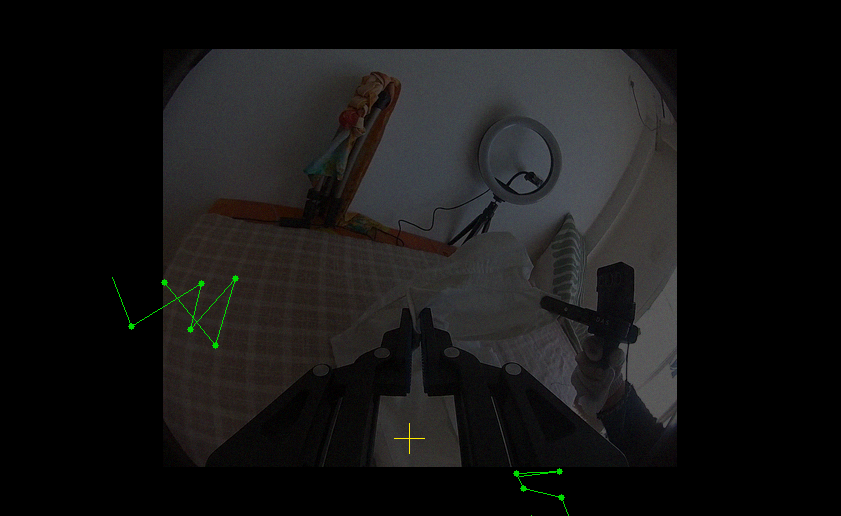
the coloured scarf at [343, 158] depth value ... 28.6 cm.
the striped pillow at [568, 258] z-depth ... 72.5 cm.
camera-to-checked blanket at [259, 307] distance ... 19.1 cm.
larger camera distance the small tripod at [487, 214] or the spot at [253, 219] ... The small tripod at [487, 214].
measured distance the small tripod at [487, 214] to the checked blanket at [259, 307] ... 53.5 cm.
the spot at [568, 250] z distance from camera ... 72.7 cm.
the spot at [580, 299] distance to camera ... 92.3 cm.
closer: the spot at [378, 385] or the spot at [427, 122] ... The spot at [378, 385].
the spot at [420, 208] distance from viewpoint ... 49.6 cm.
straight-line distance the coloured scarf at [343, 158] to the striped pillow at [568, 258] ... 95.9 cm.
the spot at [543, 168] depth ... 50.2 cm.
